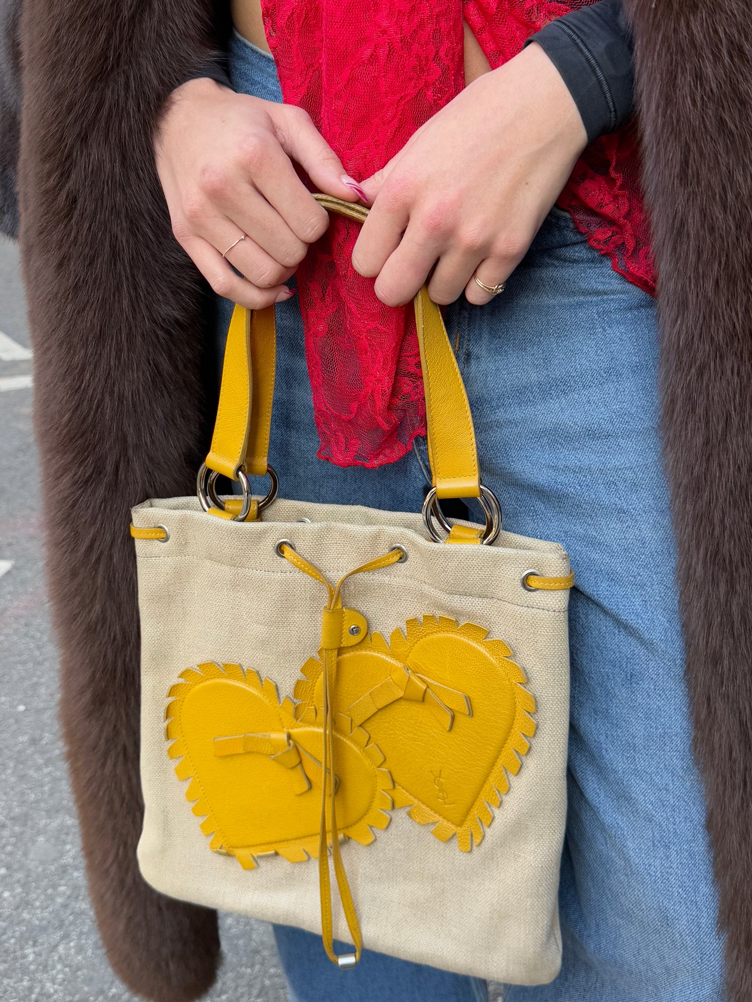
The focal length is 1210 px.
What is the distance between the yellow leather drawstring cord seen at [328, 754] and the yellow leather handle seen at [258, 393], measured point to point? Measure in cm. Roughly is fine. 17
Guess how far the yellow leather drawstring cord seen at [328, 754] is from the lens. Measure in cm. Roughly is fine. 56
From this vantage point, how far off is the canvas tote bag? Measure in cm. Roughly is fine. 56
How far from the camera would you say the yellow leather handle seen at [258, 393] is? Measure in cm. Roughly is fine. 57
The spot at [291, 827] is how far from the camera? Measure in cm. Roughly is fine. 59
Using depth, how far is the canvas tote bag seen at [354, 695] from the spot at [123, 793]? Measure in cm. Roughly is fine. 16
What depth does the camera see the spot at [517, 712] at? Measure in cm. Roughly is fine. 53
